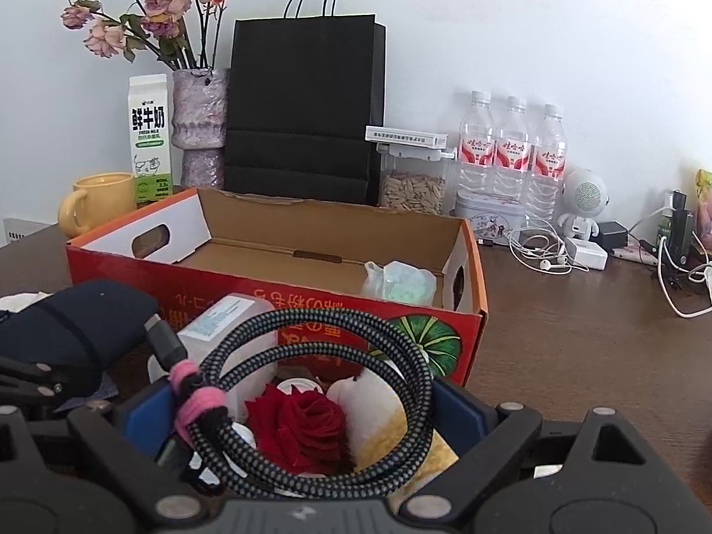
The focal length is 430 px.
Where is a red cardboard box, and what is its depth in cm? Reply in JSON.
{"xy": [191, 248], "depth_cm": 49.7}
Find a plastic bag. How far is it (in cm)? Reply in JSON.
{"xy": [398, 282], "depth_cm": 32.4}
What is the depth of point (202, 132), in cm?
70.8
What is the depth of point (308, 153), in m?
0.67
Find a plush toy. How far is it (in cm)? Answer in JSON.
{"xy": [376, 419], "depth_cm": 19.3}
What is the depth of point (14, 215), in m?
1.16
